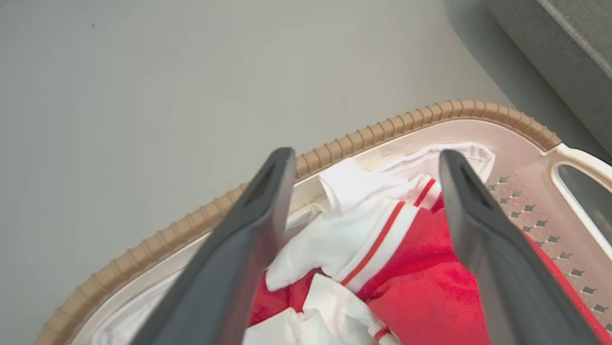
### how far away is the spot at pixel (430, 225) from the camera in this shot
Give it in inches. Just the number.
7.9

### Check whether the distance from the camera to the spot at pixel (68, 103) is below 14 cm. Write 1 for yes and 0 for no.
0

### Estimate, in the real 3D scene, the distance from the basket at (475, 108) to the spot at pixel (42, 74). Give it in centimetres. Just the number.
38.1

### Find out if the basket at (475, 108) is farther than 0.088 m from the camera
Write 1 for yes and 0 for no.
1

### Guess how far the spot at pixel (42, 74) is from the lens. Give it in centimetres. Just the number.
35.4

